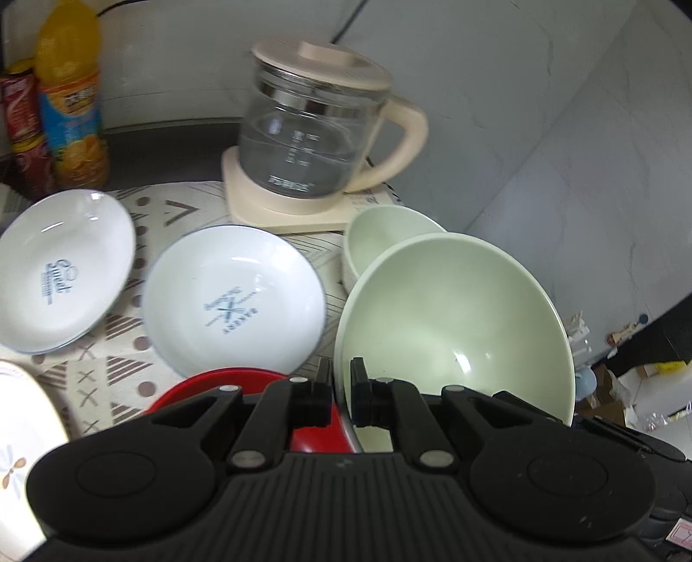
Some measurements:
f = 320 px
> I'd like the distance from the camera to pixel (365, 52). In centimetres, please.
~39.0 cm
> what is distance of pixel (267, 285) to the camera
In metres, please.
~0.330 m
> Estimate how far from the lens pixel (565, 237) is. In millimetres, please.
~733 mm
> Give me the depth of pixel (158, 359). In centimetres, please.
~25.5 cm
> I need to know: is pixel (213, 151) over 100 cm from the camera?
No
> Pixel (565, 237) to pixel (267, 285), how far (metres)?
~0.819 m
